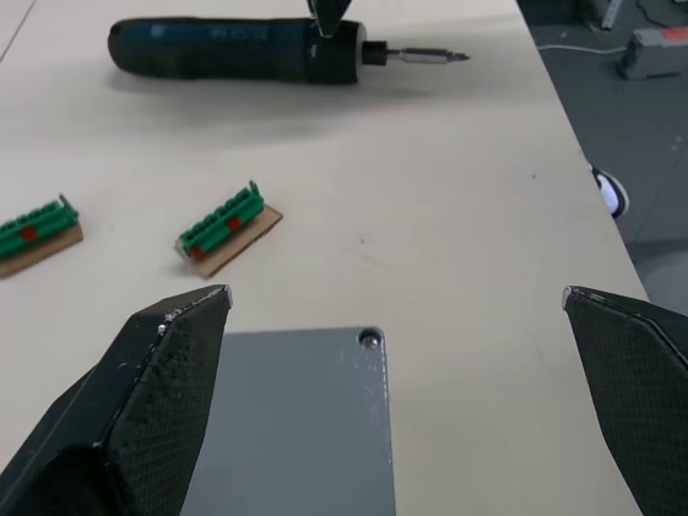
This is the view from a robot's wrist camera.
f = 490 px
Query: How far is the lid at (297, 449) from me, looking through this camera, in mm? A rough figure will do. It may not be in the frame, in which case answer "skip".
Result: 135
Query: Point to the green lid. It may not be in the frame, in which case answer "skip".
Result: skip
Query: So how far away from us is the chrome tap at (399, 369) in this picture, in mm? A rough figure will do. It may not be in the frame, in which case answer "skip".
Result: skip
